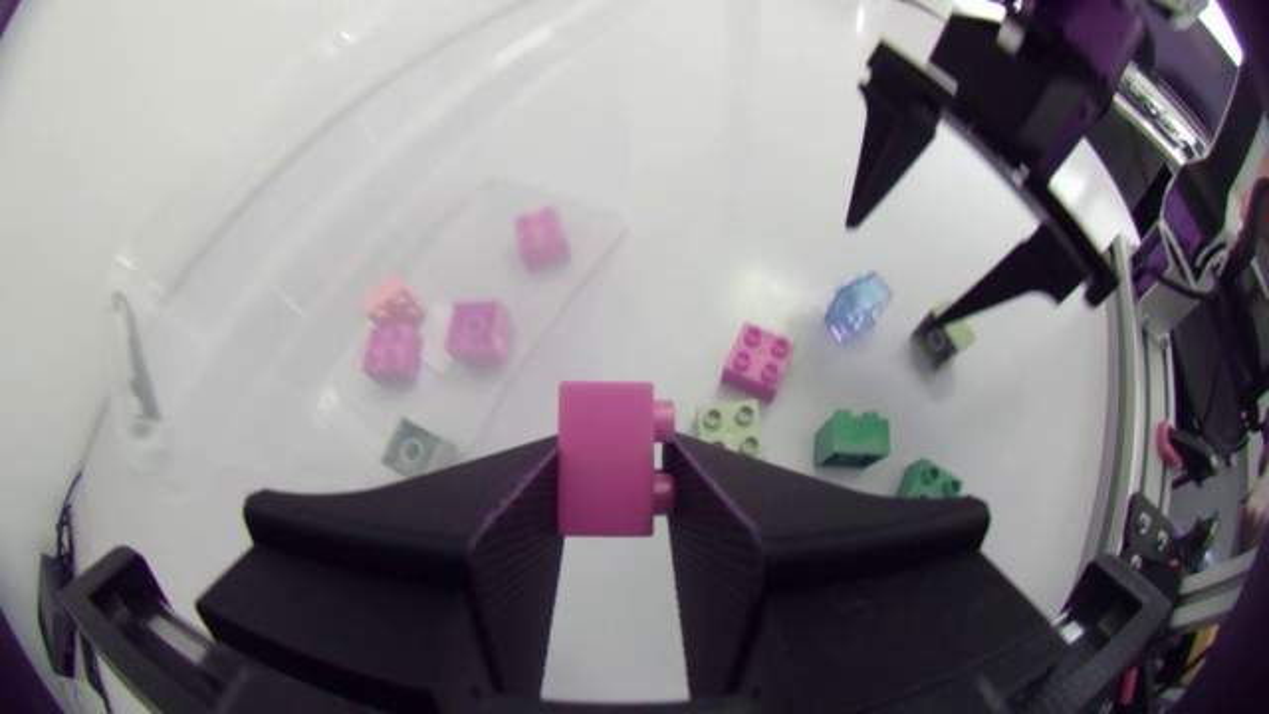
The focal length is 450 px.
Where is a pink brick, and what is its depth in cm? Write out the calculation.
Pixel: (756, 367)
Edge pixels: (746, 390), (769, 333)
Size in the image = sqrt((769 - 746)**2 + (390 - 333)**2) = 61 px
Actual size ~ 3.3 cm
Distance = focal length * actual size / size in the image = 450 * 3.3 / 61 = 24.3 cm
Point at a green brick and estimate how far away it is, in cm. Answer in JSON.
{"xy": [853, 437], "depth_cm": 18.8}
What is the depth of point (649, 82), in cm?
41.3
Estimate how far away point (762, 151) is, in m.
0.34
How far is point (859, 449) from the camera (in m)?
0.18
